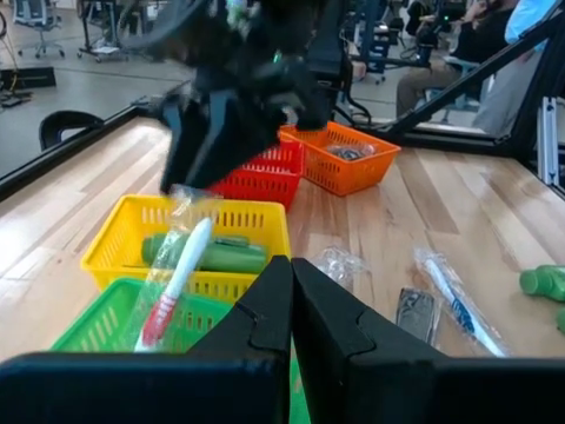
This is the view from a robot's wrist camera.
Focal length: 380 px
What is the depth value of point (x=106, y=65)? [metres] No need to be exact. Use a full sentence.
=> The scene depth at point (x=106, y=65) is 5.11 metres.
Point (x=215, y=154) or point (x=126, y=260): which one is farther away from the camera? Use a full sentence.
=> Looking at point (x=215, y=154) and point (x=126, y=260), the one further back is point (x=126, y=260).
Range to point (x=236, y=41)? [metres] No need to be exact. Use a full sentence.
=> From where the picture was taken, point (x=236, y=41) is about 0.29 metres away.
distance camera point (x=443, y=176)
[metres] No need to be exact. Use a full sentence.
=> The z-distance from the camera to point (x=443, y=176) is 0.62 metres.
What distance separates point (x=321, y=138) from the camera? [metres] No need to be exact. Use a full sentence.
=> Point (x=321, y=138) lies at roughly 0.63 metres from the camera.
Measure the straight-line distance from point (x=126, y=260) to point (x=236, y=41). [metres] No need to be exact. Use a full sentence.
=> Point (x=126, y=260) and point (x=236, y=41) sit about 0.20 metres from each other.
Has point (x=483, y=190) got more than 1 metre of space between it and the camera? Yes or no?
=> No
